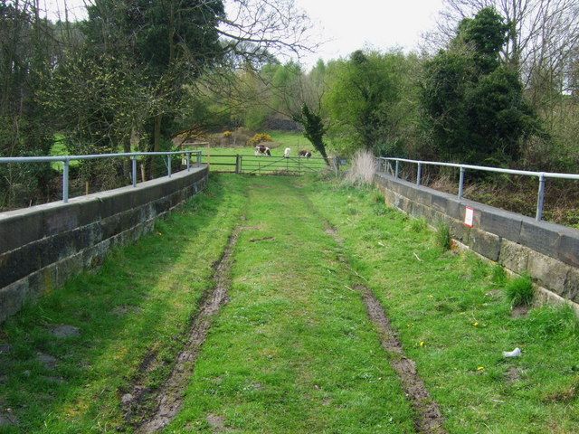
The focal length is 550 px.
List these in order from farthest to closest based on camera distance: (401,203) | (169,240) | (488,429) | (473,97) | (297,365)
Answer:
1. (473,97)
2. (401,203)
3. (169,240)
4. (297,365)
5. (488,429)

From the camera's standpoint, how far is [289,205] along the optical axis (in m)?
15.7

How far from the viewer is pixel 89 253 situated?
6742 mm

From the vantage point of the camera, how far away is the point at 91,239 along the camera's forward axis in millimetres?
6848

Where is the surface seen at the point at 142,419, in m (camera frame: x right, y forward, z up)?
(-1.01, 3.79, -1.39)

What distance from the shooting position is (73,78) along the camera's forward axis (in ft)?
51.4

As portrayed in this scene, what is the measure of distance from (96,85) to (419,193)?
10.3m

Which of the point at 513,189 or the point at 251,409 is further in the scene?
the point at 513,189

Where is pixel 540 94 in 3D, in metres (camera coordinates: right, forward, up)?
(9.51, 20.94, 4.64)

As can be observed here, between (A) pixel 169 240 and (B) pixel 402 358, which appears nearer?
(B) pixel 402 358

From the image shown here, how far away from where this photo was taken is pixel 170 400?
408 centimetres

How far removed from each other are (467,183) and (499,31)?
6.32 metres

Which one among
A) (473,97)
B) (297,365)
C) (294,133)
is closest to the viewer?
(297,365)

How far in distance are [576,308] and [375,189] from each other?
1128 centimetres

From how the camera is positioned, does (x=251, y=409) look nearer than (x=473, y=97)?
Yes

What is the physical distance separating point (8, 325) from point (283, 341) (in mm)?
2373

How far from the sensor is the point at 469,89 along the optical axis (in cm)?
1445

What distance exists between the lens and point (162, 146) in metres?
20.6

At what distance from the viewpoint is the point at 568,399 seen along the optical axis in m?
3.80

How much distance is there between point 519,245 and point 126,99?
42.6 feet

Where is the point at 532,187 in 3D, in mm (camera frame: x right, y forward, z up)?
(4648, 10578, 563)

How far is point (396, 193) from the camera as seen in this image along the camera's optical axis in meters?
12.7

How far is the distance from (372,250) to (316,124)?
62.1 ft
